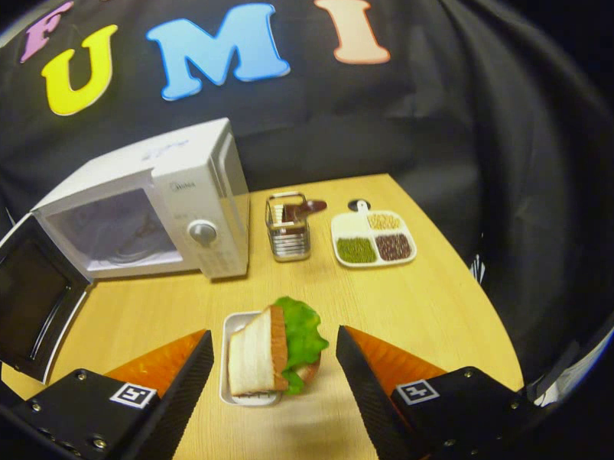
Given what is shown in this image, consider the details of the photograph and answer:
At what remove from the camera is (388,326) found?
1.057 feet

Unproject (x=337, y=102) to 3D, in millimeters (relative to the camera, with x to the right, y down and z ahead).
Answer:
(95, -390, 575)

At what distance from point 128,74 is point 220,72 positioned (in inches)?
10.57

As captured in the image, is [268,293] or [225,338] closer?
[225,338]

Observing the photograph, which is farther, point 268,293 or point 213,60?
point 213,60

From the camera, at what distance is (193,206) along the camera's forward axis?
30.1 centimetres

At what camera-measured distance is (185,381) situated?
7.8cm

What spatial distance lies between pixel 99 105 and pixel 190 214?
57.0 cm

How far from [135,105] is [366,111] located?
0.64m

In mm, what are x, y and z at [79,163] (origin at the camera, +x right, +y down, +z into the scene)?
(-695, -242, 484)

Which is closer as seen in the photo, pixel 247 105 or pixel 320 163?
pixel 247 105

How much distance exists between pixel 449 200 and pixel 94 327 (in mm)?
1042

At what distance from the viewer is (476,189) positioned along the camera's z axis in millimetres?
681

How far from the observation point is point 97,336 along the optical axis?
29.5 centimetres

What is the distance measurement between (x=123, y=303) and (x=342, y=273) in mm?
436

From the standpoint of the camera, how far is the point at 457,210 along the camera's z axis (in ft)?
2.35

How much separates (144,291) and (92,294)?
6.37 inches

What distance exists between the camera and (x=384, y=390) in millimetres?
75

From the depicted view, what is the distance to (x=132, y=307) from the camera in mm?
362

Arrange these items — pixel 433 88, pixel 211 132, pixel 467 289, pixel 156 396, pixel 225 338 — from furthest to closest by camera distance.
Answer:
pixel 433 88 → pixel 211 132 → pixel 467 289 → pixel 225 338 → pixel 156 396

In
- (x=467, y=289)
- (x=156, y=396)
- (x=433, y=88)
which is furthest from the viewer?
(x=433, y=88)

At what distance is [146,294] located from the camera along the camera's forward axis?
1.279 feet

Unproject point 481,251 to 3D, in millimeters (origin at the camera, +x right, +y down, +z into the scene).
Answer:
(648, 85, 728)
